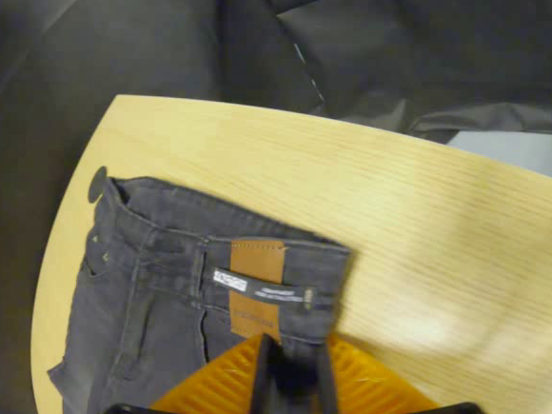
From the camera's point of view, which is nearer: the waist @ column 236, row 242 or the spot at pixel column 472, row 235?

spot at pixel column 472, row 235

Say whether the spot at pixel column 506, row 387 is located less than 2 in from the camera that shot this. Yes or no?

No

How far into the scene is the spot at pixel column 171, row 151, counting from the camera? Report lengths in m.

0.281

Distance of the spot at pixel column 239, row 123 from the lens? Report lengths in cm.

23.7

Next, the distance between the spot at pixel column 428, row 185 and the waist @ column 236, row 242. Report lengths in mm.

117

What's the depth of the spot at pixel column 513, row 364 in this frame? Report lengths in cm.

9.2

